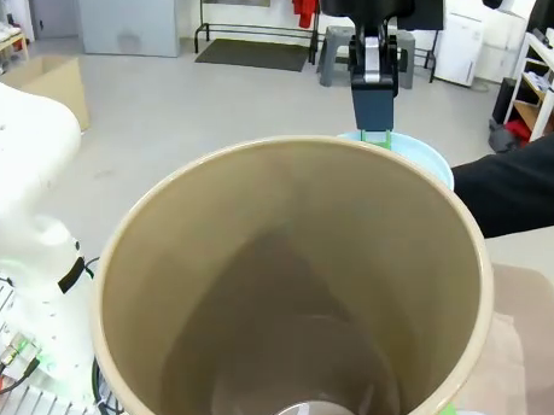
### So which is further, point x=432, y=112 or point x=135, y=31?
point x=135, y=31

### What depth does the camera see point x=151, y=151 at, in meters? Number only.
2.47

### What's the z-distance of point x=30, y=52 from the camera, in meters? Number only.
3.96

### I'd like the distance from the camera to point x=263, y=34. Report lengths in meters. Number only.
3.82

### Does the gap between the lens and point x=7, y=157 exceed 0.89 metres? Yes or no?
No

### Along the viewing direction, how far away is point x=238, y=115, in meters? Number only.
2.80

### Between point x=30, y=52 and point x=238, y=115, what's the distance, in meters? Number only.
2.85

